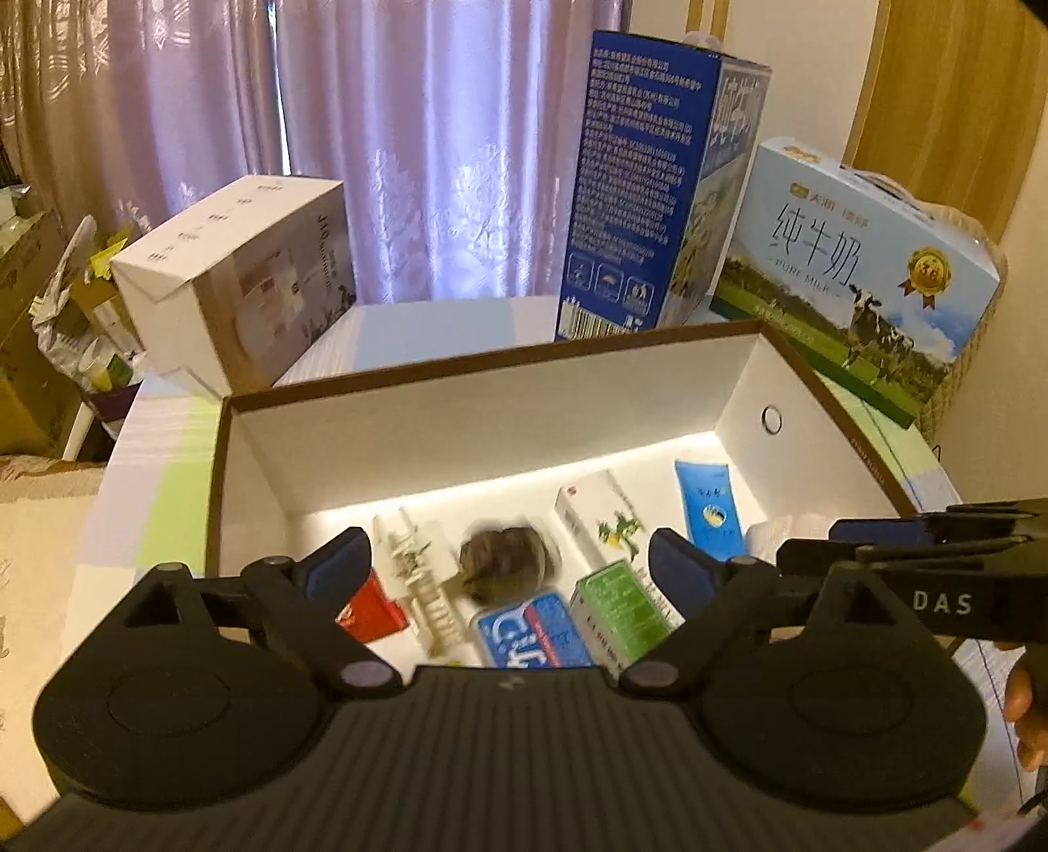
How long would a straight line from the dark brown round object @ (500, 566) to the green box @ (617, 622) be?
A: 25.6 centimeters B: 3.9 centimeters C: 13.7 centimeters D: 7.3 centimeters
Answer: D
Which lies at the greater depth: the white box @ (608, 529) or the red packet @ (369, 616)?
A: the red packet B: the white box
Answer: B
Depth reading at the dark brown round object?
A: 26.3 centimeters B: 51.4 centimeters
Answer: A
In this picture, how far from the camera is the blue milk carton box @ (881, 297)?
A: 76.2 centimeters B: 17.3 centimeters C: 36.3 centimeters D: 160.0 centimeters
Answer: C
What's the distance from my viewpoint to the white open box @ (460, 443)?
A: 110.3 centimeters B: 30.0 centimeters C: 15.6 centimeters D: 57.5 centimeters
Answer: B
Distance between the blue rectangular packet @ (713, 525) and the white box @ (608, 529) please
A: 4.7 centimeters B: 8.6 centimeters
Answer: B
